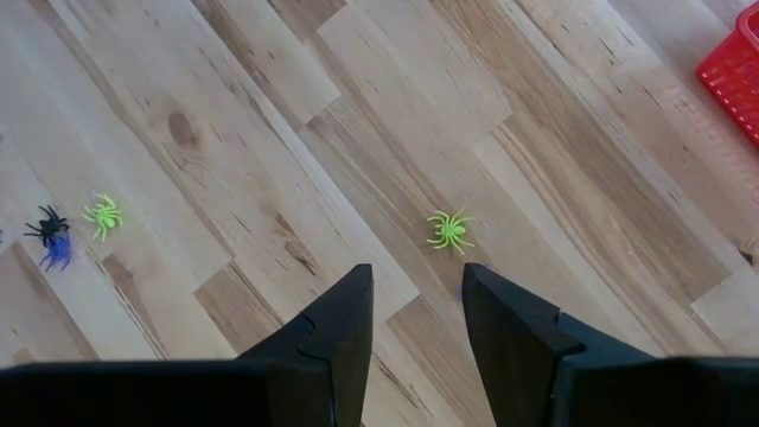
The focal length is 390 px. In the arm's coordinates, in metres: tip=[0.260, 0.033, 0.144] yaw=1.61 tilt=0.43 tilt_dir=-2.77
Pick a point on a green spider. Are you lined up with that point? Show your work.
Green spider: pixel (448, 229)
Going straight down, the gripper lands at: (435, 251)
Gap right in the picture: about 0.010 m
Gap up in the picture: about 0.016 m
Picture right, in the arm's axes = (cos(yaw), sin(yaw)) = (cos(1.61), sin(1.61)) = (-0.039, 0.999)
Picture up, in the arm's axes = (-sin(yaw), cos(yaw)) = (-0.999, -0.039)
Move = gap right * picture right + gap up * picture up = 0.010 * (-0.039, 0.999) + 0.016 * (-0.999, -0.039) = (-0.016, 0.009) m
New position = tip + move = (0.260, 0.033) + (-0.016, 0.009) = (0.244, 0.042) m
Distance to move = sqrt((-0.016)^2 + 0.009^2) = 0.018 m
Lined up (within 0.02 m)? 0.018 < 0.02, so yes
